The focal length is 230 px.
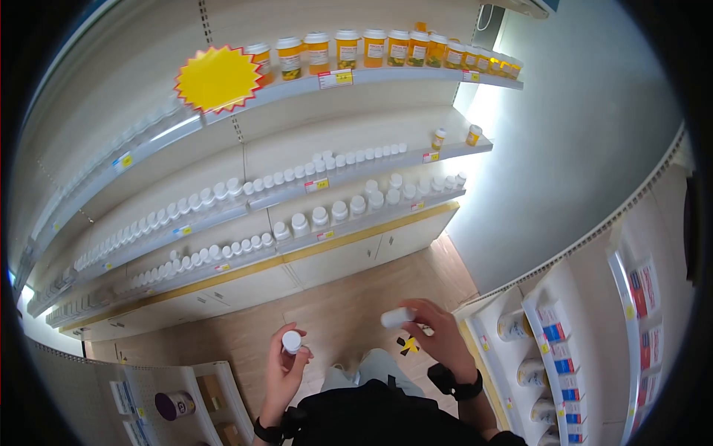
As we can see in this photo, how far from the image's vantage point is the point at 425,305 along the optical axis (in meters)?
0.300

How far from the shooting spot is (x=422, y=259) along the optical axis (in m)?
1.512

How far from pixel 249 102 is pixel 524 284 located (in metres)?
1.127

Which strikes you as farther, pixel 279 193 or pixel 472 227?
pixel 472 227

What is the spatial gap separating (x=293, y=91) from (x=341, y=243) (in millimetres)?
712

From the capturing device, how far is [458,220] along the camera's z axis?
152.9 cm

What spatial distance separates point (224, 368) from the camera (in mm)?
983

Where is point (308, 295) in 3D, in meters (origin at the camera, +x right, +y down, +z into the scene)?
(-0.297, 0.429, 1.412)

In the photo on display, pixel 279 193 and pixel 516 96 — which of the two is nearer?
pixel 279 193

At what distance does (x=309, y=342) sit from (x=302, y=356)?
1110 mm

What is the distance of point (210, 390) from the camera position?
0.780 m

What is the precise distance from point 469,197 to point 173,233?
5.037ft

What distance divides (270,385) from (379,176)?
2.883 ft

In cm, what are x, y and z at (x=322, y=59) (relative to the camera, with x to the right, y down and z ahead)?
(-5.5, -30.1, 32.3)

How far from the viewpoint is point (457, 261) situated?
155.4 cm

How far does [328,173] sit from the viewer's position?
23.56 inches

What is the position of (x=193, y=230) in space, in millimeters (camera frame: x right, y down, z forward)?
(-460, 4, 539)

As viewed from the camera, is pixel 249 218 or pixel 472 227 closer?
pixel 249 218

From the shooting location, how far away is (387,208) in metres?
0.909

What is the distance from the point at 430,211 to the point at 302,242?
610 mm

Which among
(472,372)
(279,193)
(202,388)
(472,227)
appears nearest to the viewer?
(472,372)

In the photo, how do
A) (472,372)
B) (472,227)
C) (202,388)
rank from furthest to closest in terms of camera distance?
(472,227)
(202,388)
(472,372)

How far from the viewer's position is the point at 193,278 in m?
0.761
